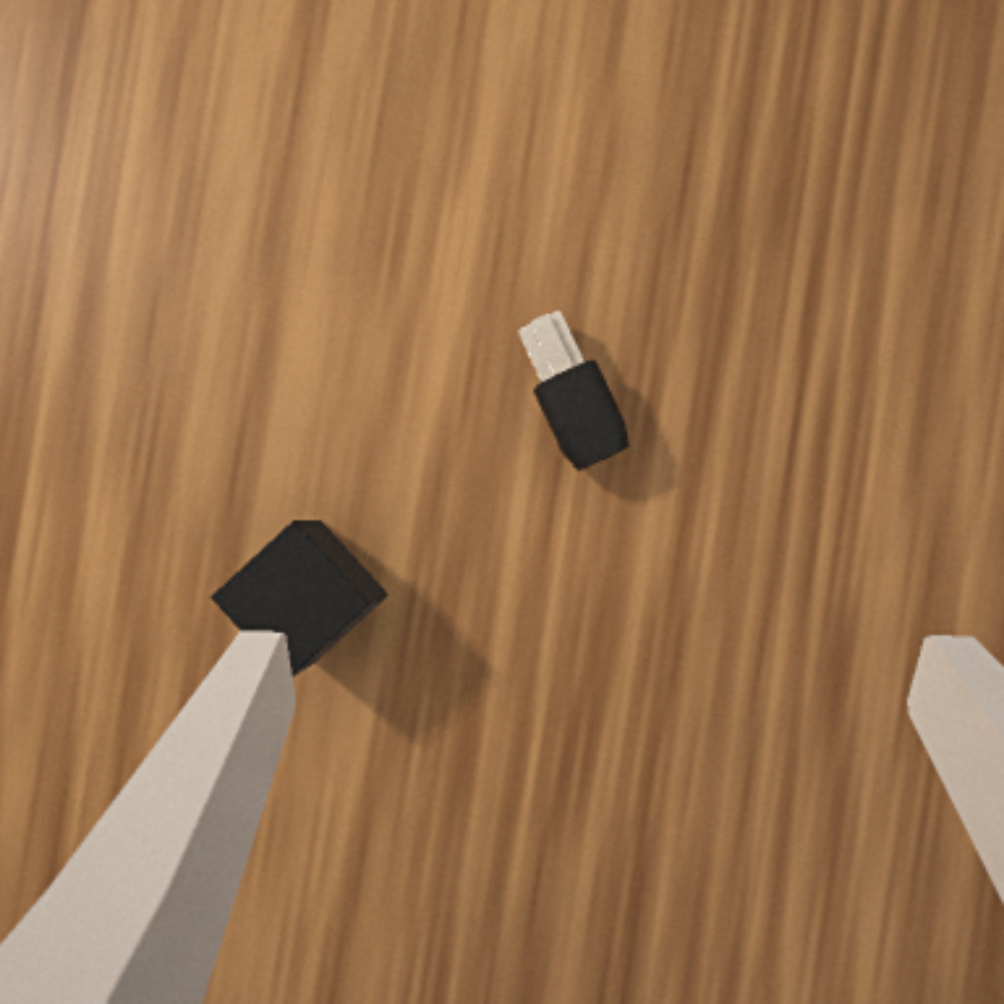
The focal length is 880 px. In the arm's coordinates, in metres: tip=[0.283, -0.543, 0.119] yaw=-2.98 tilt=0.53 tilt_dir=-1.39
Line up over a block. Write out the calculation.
Block: pixel (301, 592)
Where the gripper would land: (572, 597)
Offset right in the image ≈ -0.063 m
Offset up in the image ≈ 0.003 m
Image right, in the arm's axes = (cos(yaw), sin(yaw)) = (cos(-2.98), sin(-2.98)) = (-0.987, -0.161)
Image up, in the arm's axes = (-sin(yaw), cos(yaw)) = (0.161, -0.987)
Move = offset right · image right + offset up · image up = -0.063 · (-0.987, -0.161) + 0.003 · (0.161, -0.987) = (0.063, 0.007) m
Target = tip + move = (0.283, -0.543) + (0.063, 0.007) = (0.346, -0.536) m
Length of the move = √(0.063² + 0.007²) = 0.063 m
Lined up to begin with (within 0.02 m)? 0.063 ≥ 0.02, so no
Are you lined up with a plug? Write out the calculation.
Plug: pixel (573, 393)
Where the gripper would land: (572, 597)
Offset right in the image ≈ 0.000 m
Offset up in the image ≈ 0.051 m
Image right, in the arm's axes = (cos(yaw), sin(yaw)) = (cos(-2.98), sin(-2.98)) = (-0.987, -0.161)
Image up, in the arm's axes = (-sin(yaw), cos(yaw)) = (0.161, -0.987)
Move = offset right · image right + offset up · image up = 0.000 · (-0.987, -0.161) + 0.051 · (0.161, -0.987) = (0.008, -0.050) m
Target = tip + move = (0.283, -0.543) + (0.008, -0.050) = (0.291, -0.593) m
Length of the move = √(0.008² + (-0.050)²) = 0.051 m
Lined up (within 0.02 m)? 0.051 ≥ 0.02, so no
